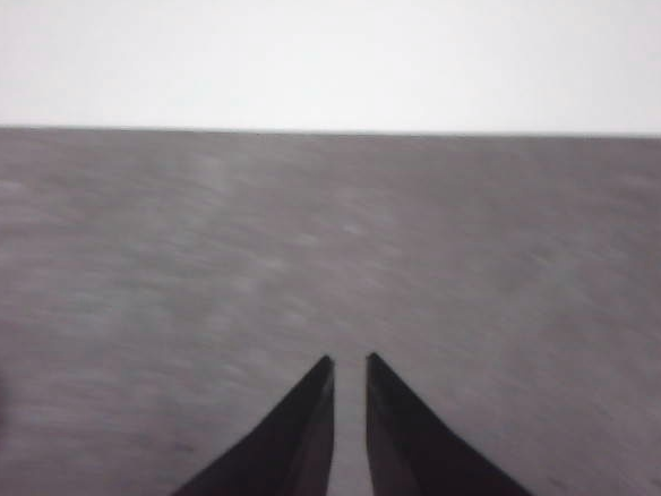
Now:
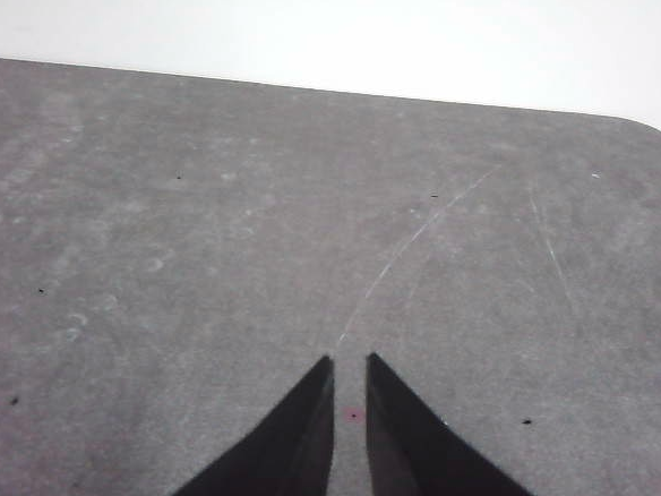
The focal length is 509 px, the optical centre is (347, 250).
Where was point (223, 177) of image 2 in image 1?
[358, 234]
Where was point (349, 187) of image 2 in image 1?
[478, 240]
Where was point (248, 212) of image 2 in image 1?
[382, 270]
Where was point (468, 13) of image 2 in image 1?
[600, 51]
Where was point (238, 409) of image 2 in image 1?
hidden
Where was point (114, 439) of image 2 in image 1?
hidden
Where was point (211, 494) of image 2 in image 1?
on the gripper
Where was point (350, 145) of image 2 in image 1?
[477, 194]
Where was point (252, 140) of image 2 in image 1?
[383, 195]
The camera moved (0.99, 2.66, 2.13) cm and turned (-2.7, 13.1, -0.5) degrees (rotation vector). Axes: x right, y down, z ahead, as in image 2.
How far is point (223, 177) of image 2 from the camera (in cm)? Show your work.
Match in image 1: (358, 234)
Lens distortion: small
With the camera's turn undone = (358, 234) rotated by (2.7, -13.1, 0.5) degrees = (240, 209)
Parallax in y = 209 − 177 = 32 px
Pixels from centre = 209 − 250 = -41 px
Depth = (focal length × move down − pixels from centre × move ahead) ÷ parallax = (509 × 2.66 − (-41) × 2.13) ÷ 32 = (1353.94 − (-87.33)) ÷ 32 = 1441.27 ÷ 32 = 45.0 cm
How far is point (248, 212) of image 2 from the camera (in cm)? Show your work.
Match in image 1: (382, 270)
Lens distortion: small
With the camera's turn undone = (382, 270) rotated by (2.7, -13.1, 0.5) degrees = (265, 246)
Parallax in y = 246 − 212 = 34 px
Pixels from centre = 246 − 250 = -4 px
Depth = (focal length × move down − pixels from centre × move ahead) ÷ parallax = (509 × 2.66 − (-4) × 2.13) ÷ 34 = (1353.94 − (-8.52)) ÷ 34 = 1362.46 ÷ 34 = 40.1 cm
